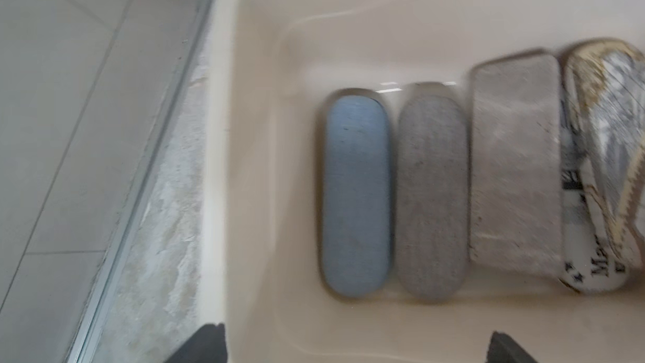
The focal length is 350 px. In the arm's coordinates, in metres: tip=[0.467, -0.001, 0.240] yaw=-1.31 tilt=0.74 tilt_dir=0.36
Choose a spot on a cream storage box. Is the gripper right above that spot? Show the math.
Cream storage box: at (218, 187)
Going straight down, the gripper lands at: (381, 270)
Error right in the picture ≈ -0.074 m
Error up in the picture ≈ 0.046 m
Picture right, in the arm's axes = (cos(yaw), sin(yaw)) = (cos(-1.31), sin(-1.31)) = (0.258, -0.966)
Picture up, in the arm's axes = (-sin(yaw), cos(yaw)) = (0.966, 0.258)
Move = error right * picture right + error up * picture up = -0.074 * (0.258, -0.966) + 0.046 * (0.966, 0.258) = (0.025, 0.083) m
Goal = tip + move = (0.467, -0.001) + (0.025, 0.083) = (0.492, 0.082) m
Distance to move = sqrt(0.025^2 + 0.083^2) = 0.087 m
Lined up (within 0.02 m)? 0.087 >= 0.02, so no
